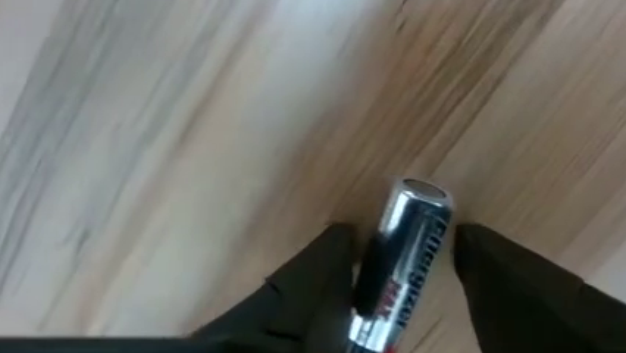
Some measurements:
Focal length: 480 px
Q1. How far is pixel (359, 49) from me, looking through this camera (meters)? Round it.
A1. Roughly 0.09m from the viewpoint.

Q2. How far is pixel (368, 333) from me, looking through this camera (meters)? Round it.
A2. Roughly 0.10m from the viewpoint.

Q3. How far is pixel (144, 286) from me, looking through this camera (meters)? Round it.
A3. Roughly 0.12m from the viewpoint.

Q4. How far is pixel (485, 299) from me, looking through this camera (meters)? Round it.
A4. Roughly 0.08m from the viewpoint.

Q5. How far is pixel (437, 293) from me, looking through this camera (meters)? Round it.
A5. Roughly 0.10m from the viewpoint.

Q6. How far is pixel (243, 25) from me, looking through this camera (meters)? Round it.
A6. Roughly 0.09m from the viewpoint.

